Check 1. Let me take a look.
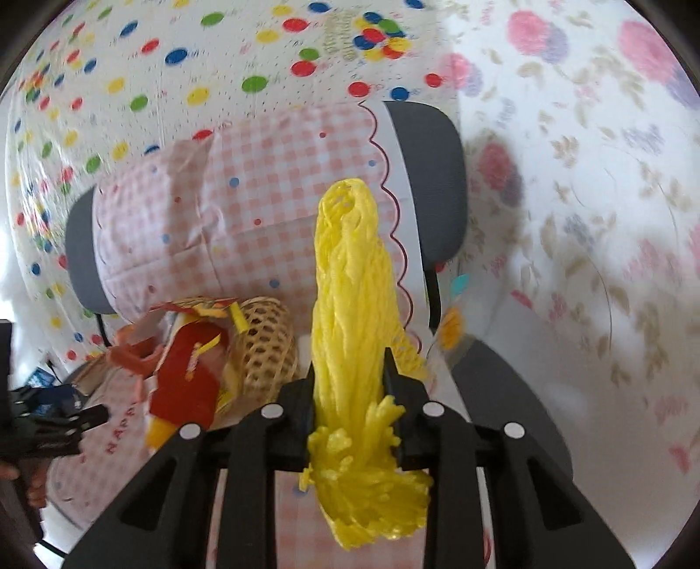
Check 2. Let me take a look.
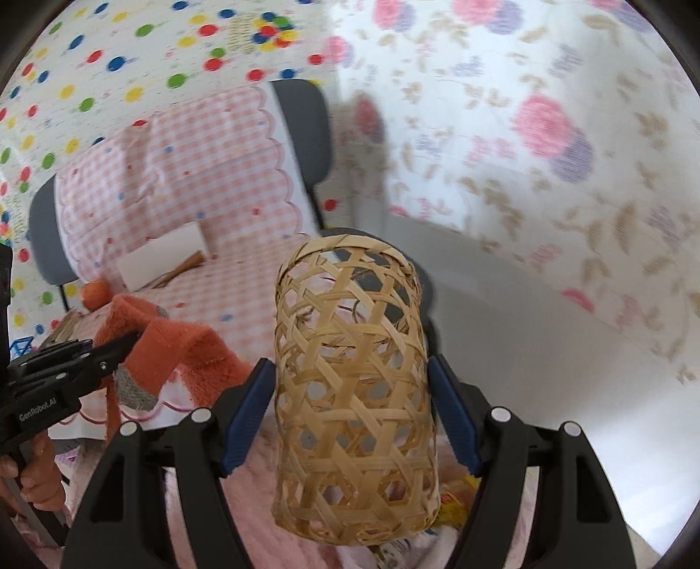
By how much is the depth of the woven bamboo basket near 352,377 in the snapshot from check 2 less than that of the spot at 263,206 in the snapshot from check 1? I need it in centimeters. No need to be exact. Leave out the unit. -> 26
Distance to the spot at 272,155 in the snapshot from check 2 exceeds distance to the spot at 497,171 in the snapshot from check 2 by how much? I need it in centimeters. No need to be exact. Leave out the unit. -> 7
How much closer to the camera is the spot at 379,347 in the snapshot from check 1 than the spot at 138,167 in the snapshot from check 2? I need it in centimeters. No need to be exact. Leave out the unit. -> 27
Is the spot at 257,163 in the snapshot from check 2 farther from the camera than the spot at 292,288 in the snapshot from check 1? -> Yes.
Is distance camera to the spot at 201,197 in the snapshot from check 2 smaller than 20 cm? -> No.
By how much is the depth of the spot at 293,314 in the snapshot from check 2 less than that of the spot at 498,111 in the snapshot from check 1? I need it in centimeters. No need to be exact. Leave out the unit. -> 28
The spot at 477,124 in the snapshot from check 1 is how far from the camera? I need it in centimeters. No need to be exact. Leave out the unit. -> 47
